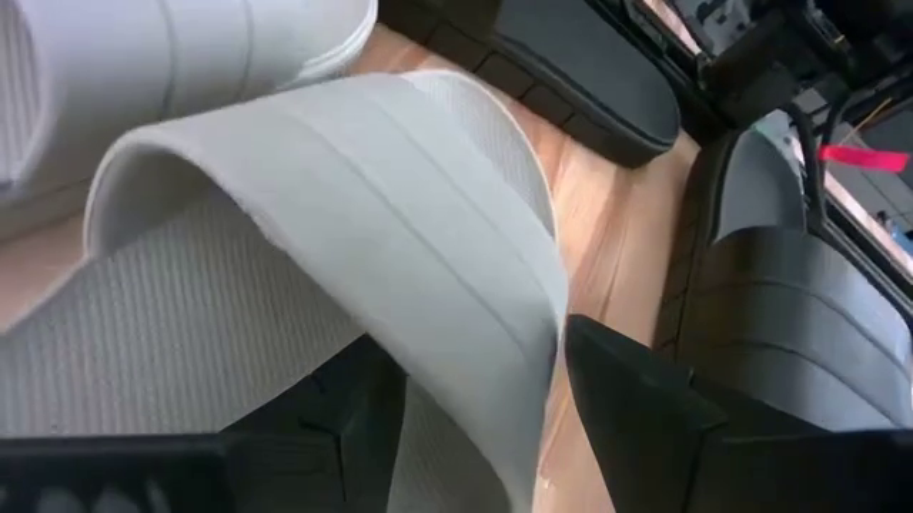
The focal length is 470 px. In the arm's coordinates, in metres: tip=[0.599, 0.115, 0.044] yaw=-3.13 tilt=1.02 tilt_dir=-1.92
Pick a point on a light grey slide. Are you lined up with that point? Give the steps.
Light grey slide: at (321, 214)
Spot straight below the gripper: (498, 332)
Offset right in the image ≈ -0.048 m
Offset up in the image ≈ 0.005 m
Image right, in the arm's axes = (cos(yaw), sin(yaw)) = (cos(-3.13), sin(-3.13)) = (-1.000, -0.012)
Image up, in the arm's axes = (-sin(yaw), cos(yaw)) = (0.012, -1.000)
Move = offset right · image right + offset up · image up = -0.048 · (-1.000, -0.012) + 0.005 · (0.012, -1.000) = (0.048, -0.004) m
New position = tip + move = (0.599, 0.115) + (0.048, -0.004) = (0.647, 0.111) m
Distance to move = √(0.048² + (-0.004)²) = 0.048 m
Lined up (within 0.02 m)? 0.048 ≥ 0.02, so no
